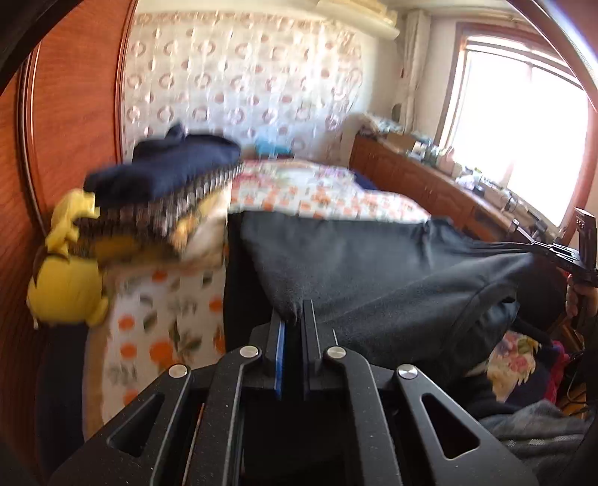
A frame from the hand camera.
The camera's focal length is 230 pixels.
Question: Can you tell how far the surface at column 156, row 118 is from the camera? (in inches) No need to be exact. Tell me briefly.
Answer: In camera coordinates, the surface at column 156, row 118 has a depth of 59 inches.

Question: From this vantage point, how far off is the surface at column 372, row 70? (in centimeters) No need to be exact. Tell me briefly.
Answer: Measured from the camera, the surface at column 372, row 70 is 172 centimeters away.

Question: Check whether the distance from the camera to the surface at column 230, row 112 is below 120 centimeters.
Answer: no

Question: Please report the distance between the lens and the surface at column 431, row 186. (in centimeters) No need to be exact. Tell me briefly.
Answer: In camera coordinates, the surface at column 431, row 186 has a depth of 142 centimeters.

